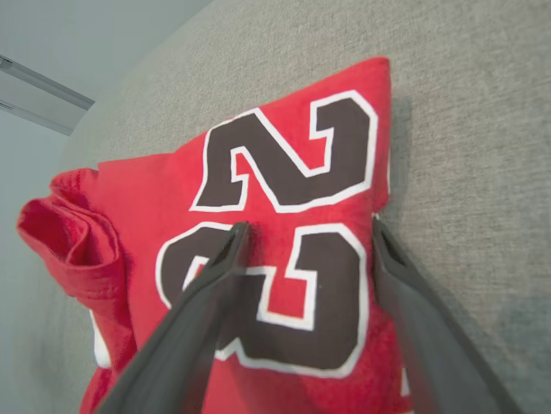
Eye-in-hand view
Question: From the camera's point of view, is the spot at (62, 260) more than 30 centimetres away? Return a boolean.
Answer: False

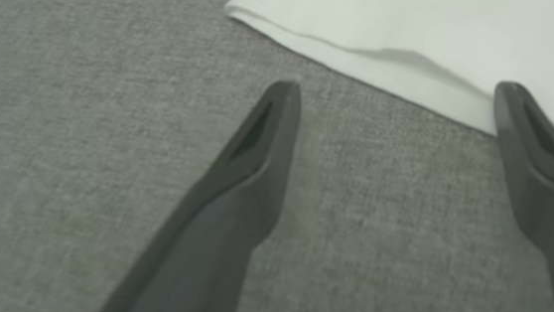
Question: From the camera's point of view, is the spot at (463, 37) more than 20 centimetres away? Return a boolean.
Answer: False

